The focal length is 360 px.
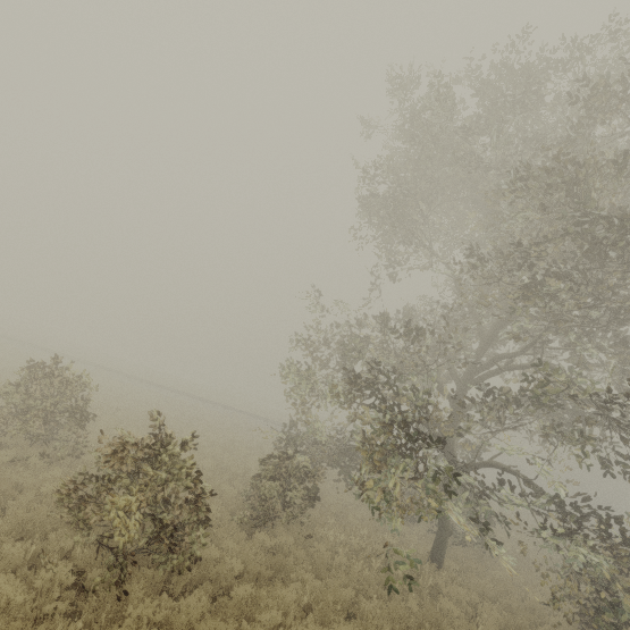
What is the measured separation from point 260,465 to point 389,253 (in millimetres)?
10620

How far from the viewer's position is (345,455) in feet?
50.6

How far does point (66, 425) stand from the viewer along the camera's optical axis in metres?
11.2

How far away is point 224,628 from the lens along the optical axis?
599cm

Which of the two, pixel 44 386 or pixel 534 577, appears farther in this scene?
pixel 534 577

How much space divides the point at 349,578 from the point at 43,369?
1108 centimetres

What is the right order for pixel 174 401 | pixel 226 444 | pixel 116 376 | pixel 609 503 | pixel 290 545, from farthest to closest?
pixel 609 503 > pixel 116 376 > pixel 174 401 > pixel 226 444 > pixel 290 545

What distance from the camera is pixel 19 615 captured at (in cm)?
513

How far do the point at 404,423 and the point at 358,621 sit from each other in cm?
493

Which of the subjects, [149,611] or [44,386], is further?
[44,386]

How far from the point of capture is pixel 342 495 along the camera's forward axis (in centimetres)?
1739

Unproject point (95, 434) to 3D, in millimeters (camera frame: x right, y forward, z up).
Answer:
(-9429, 15014, -5147)

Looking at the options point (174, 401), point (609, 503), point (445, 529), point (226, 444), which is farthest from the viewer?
point (609, 503)

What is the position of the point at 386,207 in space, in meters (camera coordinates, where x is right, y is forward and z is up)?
(2.80, 14.74, 4.26)

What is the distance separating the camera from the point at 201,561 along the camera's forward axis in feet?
27.8

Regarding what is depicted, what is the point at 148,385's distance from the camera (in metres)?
34.3

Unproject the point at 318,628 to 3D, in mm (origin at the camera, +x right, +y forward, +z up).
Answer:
(50, 7385, -6488)

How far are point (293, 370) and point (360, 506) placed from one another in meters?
9.04

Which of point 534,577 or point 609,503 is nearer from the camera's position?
point 534,577

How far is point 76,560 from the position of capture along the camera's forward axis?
21.8ft

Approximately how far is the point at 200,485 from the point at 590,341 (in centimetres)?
1101

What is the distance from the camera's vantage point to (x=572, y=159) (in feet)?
28.5

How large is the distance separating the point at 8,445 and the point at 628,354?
19.1m
